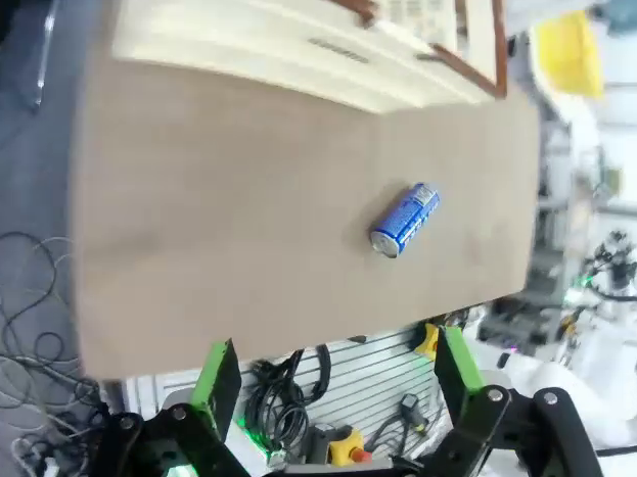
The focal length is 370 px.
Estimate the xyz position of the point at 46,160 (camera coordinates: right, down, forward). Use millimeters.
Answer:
(-963, -280, 1043)

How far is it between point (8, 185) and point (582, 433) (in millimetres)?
1470

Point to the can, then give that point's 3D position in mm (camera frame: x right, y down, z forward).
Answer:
(404, 220), at (126, -27, 535)

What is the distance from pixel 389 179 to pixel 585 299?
7.956 ft

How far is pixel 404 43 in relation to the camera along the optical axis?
26.9 centimetres

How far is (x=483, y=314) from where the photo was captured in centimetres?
106.6

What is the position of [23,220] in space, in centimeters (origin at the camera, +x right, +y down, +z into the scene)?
(-104.0, -7.0, 100.7)

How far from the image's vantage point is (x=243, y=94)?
1.294ft

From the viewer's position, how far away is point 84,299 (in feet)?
1.017

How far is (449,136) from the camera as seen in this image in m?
0.667

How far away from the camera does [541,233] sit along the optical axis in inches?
126.09

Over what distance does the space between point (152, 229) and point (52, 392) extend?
4.190ft

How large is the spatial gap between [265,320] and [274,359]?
0.205 m

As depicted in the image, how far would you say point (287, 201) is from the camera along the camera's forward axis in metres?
0.453

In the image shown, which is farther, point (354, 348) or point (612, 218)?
point (612, 218)

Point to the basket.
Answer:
[275, 50]

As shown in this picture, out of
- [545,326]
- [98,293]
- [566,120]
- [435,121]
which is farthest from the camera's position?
[545,326]

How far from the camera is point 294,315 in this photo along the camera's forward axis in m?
0.483

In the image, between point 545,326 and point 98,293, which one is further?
point 545,326
